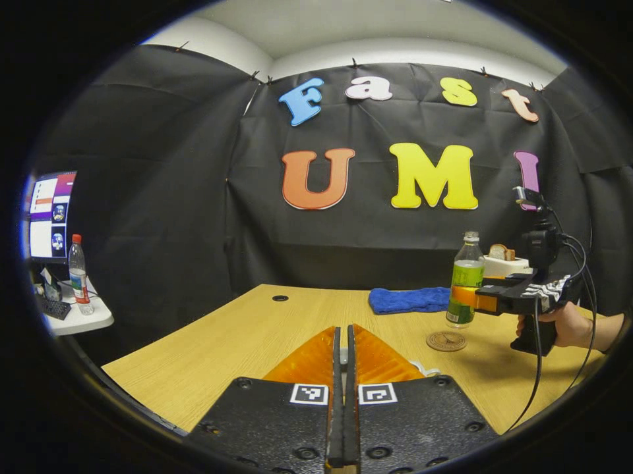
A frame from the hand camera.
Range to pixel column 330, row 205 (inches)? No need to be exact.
That's 32 in.
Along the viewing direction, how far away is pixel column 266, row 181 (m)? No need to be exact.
It's 0.91 m away.
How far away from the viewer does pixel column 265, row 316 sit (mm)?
Roughly 524 mm.
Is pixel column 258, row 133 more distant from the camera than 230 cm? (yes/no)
no
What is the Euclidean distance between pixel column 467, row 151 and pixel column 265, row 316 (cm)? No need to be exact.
The distance is about 101 cm.
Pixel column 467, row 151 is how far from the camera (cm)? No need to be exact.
Estimated at 64 cm.
